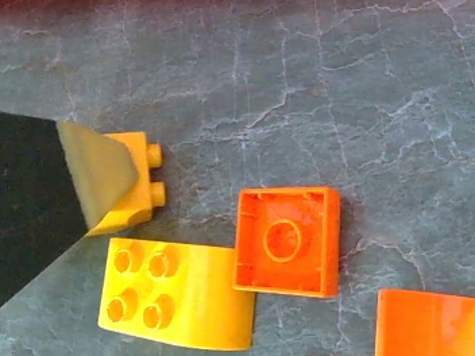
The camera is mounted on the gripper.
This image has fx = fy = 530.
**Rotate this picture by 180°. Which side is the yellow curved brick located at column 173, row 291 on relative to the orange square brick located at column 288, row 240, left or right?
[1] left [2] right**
[2]

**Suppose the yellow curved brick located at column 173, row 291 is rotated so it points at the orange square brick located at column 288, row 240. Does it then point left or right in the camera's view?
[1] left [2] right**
[2]

